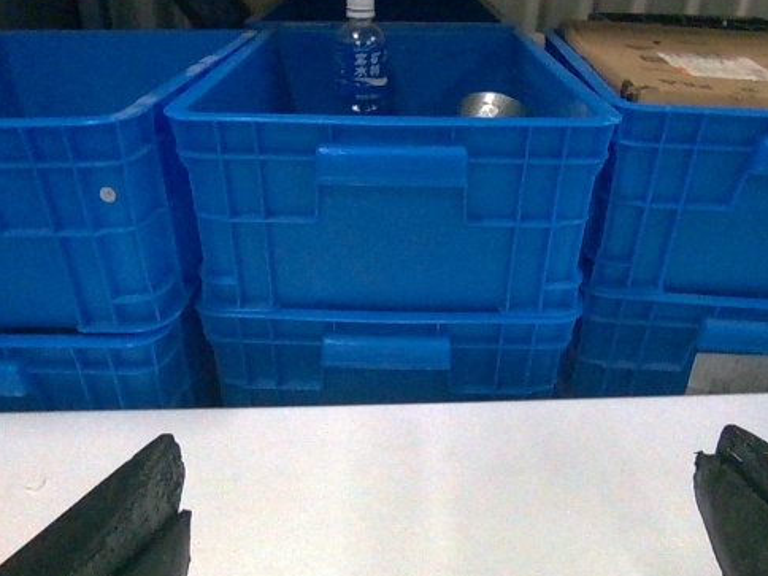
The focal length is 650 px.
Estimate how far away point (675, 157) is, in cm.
48.7
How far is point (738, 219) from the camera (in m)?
0.509
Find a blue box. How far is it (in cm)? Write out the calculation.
Position in the image: (419, 210)
Opposite edges: (189, 168), (599, 168)
Size in the image = 599 - 189 = 410 px
True size: about 28.9 cm
Distance = focal length * true size / size in the image = 650 * 28.9 / 410 = 45.8 cm
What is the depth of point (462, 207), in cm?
46.5
